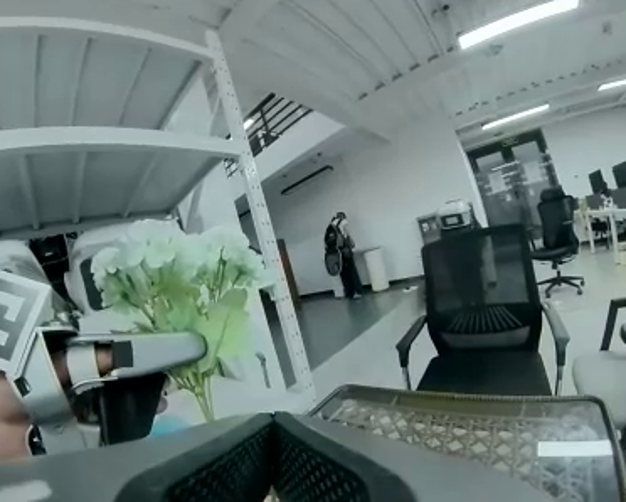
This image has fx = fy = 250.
> How far away does pixel 451,186 sit from the point where this was shot?
Roughly 12.7 feet
> Calculate the distance from pixel 325,366 to pixel 451,186.
Roughly 11.6 feet
> What depth does the camera see pixel 374,224 at?
Roughly 14.3 feet
